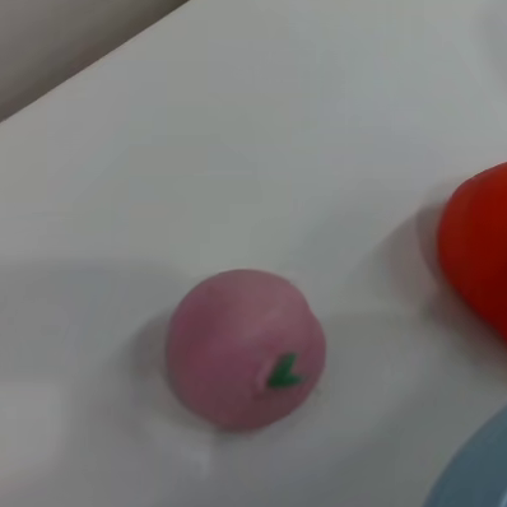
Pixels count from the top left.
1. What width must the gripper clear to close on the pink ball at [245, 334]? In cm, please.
It's about 6.3 cm across.
